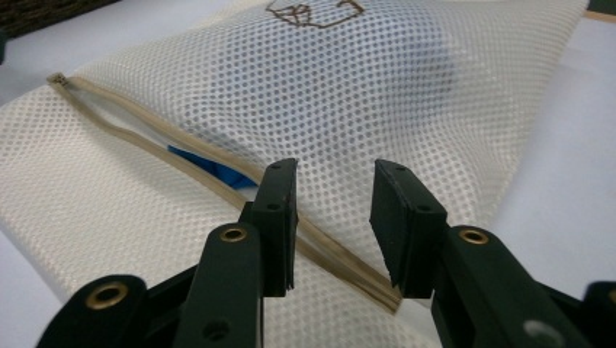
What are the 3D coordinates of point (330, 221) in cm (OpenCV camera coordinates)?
(1.1, 2.1, 14.7)

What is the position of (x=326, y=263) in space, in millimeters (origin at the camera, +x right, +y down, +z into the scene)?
(9, 41, 148)

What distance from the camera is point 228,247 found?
67 mm

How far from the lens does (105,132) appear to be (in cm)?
20.5

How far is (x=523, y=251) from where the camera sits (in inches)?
6.58

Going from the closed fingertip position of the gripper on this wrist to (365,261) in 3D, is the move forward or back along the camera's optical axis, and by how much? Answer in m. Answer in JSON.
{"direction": "forward", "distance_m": 0.030}

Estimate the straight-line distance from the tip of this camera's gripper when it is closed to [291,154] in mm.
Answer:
53

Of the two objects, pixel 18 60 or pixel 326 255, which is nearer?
pixel 326 255

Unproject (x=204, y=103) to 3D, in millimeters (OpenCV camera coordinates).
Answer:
(-54, -38, 166)

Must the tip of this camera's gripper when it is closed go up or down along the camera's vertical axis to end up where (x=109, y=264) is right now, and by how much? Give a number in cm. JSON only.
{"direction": "down", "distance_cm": 3.6}

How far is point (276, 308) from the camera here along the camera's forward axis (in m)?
0.133

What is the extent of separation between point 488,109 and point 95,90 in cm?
23.8

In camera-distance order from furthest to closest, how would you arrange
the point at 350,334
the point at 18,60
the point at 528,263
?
the point at 18,60 > the point at 528,263 > the point at 350,334

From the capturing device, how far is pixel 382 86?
0.541 ft

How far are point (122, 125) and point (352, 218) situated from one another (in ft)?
0.525

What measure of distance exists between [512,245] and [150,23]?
0.367 meters

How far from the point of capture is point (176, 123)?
0.168 meters

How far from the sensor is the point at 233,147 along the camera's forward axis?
0.162 meters

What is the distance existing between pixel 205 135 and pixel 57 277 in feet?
0.333

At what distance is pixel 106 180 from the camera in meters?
0.187

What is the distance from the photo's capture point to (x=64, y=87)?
211 mm

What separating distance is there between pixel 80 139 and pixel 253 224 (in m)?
0.190

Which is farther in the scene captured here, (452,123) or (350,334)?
(452,123)

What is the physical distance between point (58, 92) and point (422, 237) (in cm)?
24.9

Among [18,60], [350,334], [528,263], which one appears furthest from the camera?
[18,60]

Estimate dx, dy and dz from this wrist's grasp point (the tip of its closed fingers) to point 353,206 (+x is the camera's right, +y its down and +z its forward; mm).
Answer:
(13, 7, 37)
